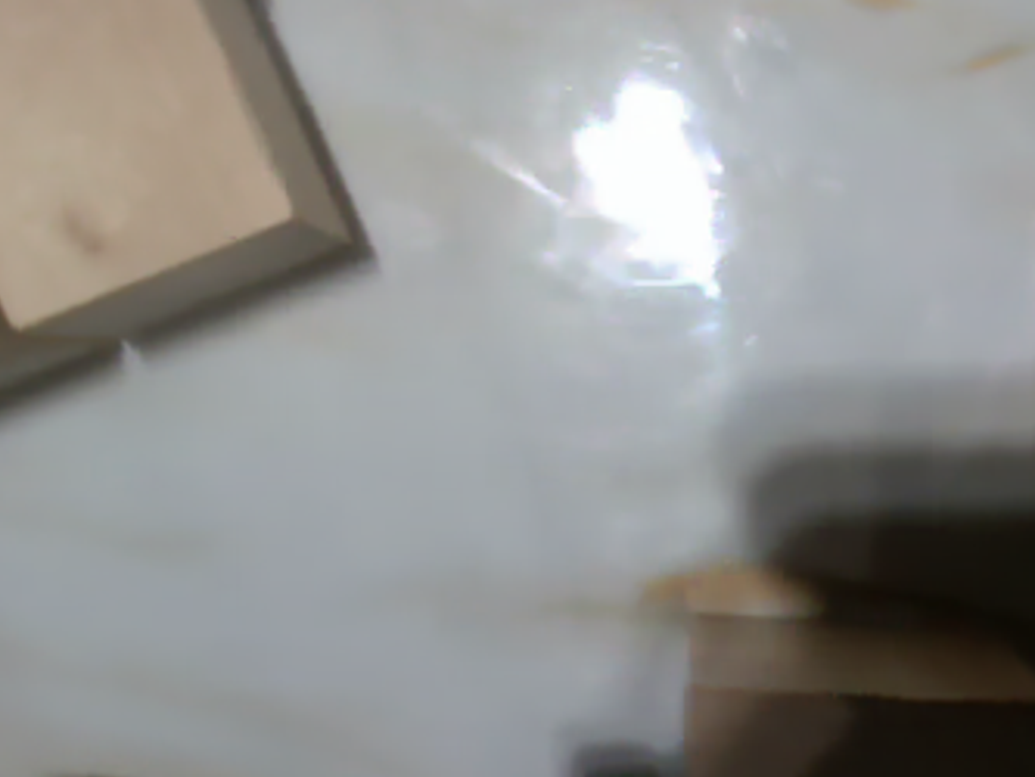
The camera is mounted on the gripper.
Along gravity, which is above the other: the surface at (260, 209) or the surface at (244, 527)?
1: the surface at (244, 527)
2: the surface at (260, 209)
2
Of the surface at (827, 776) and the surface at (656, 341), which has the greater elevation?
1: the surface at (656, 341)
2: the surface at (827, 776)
2
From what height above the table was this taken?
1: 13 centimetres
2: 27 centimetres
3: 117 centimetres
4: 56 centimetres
2
